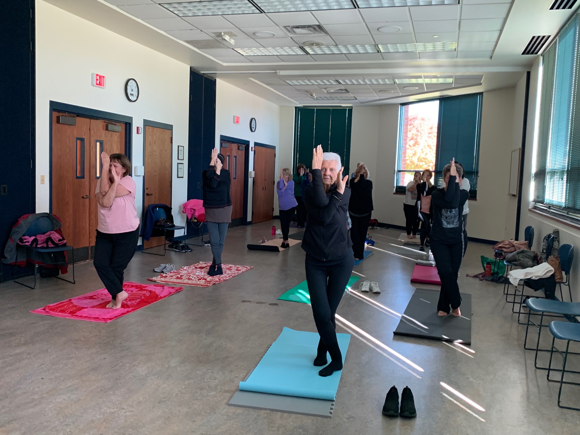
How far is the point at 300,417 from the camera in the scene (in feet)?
9.09

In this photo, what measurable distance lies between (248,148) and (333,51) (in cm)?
486

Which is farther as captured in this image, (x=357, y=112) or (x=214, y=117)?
(x=357, y=112)

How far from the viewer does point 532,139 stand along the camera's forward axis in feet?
26.4

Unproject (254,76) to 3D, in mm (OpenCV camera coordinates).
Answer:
(-768, -3032, 10039)

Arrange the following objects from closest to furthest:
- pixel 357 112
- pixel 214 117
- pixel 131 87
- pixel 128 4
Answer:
pixel 128 4, pixel 131 87, pixel 214 117, pixel 357 112

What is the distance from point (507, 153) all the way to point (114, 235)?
8.84 meters

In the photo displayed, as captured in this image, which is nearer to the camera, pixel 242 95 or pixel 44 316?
pixel 44 316

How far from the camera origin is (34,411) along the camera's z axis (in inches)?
108

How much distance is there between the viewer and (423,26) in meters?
6.56

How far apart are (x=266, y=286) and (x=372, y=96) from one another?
7.91 meters

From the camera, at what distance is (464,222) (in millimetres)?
6297

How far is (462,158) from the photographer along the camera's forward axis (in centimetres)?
1147

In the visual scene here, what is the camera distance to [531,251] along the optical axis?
18.4ft

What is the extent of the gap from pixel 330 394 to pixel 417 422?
551mm

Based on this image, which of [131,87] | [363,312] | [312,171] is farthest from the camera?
[131,87]

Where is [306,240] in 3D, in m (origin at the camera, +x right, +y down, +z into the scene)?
(0.11, 0.16, 3.24)

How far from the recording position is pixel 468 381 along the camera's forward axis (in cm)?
331

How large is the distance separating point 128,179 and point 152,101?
4168 mm

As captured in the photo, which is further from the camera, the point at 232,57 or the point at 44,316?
the point at 232,57

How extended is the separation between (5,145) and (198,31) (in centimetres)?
325

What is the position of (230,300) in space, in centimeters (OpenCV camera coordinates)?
(-66, 93, 523)

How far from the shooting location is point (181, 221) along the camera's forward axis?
9445mm
